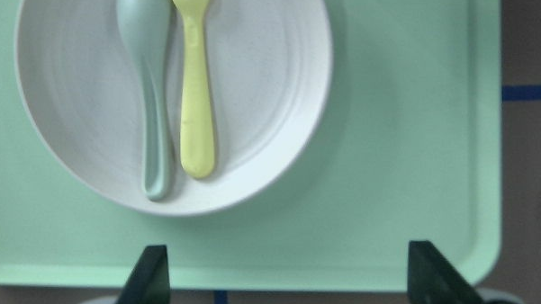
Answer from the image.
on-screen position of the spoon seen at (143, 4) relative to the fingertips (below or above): above
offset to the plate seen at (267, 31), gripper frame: 0.5 centimeters to the left; 9.3 centimeters up; 11.6 centimeters forward
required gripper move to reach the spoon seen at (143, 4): 8.1 centimeters to the left; 10.9 centimeters up; 10.8 centimeters forward
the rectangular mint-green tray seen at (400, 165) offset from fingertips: 8.2 centimeters to the right; 0.6 centimeters up; 11.4 centimeters forward
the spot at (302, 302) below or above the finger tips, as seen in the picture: below
